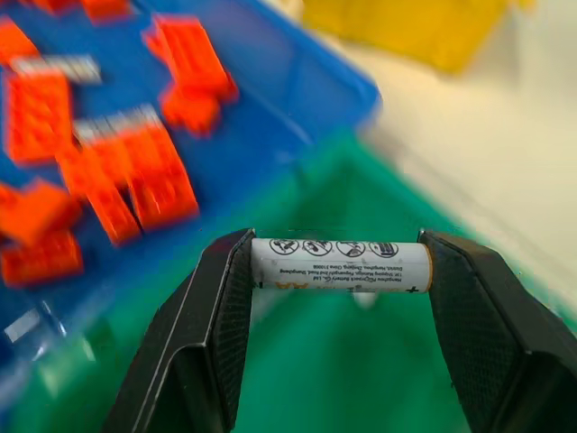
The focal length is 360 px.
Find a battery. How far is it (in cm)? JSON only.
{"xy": [340, 263], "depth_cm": 9.0}
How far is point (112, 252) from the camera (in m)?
0.182
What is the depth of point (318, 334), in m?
0.172
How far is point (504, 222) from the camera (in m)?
0.247
